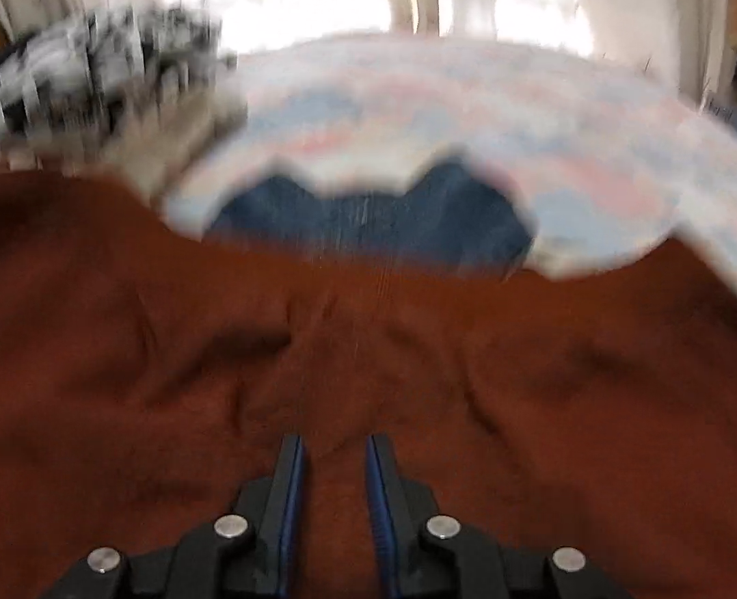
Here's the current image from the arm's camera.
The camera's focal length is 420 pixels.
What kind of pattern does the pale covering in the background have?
It has soft, blurry patches of pink and blue on a whitish background.
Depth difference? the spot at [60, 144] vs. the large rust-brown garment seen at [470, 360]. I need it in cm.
Approximately 7.6 centimeters
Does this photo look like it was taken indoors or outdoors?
Indoors
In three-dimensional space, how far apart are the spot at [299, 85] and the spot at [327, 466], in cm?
Approximately 54.7 centimeters
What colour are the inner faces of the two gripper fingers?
Blue
